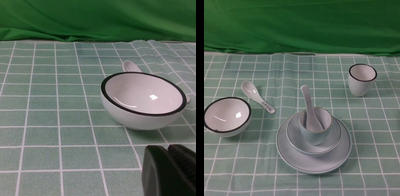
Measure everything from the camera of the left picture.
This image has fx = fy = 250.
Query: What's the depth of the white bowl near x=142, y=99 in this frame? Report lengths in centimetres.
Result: Roughly 36.8 cm
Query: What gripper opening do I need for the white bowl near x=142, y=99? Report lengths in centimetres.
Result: Roughly 11.2 cm
